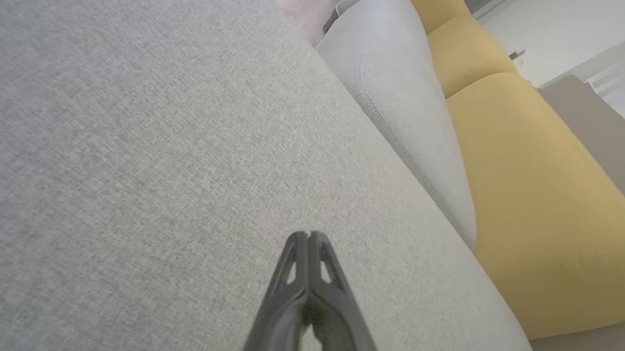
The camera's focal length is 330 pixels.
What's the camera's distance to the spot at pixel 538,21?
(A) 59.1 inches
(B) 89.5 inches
B
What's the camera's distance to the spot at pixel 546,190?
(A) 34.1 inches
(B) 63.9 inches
A
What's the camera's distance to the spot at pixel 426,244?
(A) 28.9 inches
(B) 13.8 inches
B
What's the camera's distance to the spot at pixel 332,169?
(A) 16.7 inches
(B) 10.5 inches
B
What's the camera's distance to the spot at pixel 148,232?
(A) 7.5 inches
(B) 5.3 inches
B
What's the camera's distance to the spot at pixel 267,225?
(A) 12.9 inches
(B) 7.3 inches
B
